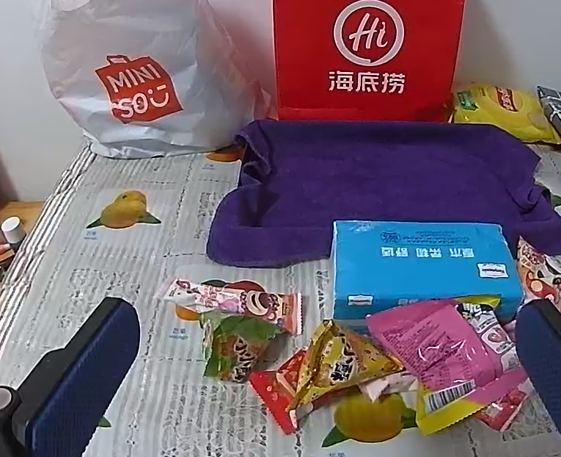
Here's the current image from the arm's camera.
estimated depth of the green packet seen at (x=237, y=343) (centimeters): 31.6
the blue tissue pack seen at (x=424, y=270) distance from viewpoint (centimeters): 34.2
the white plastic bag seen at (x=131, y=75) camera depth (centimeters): 49.4
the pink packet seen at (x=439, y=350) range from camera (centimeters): 29.2
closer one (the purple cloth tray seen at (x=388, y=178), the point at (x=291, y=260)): point at (x=291, y=260)
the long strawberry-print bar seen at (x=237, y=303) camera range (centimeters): 37.3
